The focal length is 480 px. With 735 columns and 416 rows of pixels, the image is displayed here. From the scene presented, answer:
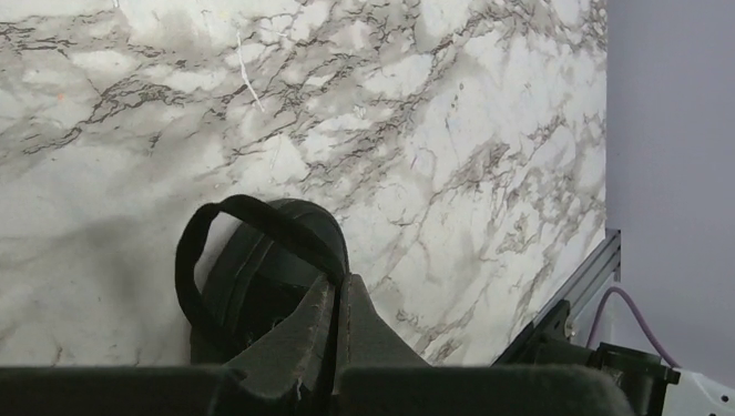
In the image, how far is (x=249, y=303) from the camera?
217 millimetres

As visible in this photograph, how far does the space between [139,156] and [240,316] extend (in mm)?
82

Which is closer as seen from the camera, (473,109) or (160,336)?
(160,336)

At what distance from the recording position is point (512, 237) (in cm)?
48.3

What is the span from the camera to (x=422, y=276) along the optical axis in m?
0.371

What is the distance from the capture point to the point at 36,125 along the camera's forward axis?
0.175 metres

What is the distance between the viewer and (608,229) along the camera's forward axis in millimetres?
747

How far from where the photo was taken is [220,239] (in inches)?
9.19

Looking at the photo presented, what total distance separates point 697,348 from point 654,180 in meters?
0.273

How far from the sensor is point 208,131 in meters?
0.226

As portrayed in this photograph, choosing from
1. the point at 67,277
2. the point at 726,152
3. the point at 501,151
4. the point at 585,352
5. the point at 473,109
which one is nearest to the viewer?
the point at 67,277

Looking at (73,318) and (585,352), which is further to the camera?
(585,352)

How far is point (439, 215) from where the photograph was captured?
1.243 ft

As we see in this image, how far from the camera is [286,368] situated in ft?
0.245

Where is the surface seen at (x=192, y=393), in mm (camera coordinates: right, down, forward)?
(-12, 13, 32)

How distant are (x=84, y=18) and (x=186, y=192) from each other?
0.260ft

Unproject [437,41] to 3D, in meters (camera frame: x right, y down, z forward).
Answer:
(0.051, -0.121, 0.355)

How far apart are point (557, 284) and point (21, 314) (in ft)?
1.815

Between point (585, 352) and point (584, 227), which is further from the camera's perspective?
point (584, 227)

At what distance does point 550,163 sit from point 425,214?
23.9 centimetres

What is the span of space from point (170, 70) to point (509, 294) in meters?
0.393

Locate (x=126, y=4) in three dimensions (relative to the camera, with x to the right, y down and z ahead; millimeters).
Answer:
(-97, -82, 194)

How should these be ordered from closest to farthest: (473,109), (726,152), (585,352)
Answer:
(473,109), (585,352), (726,152)
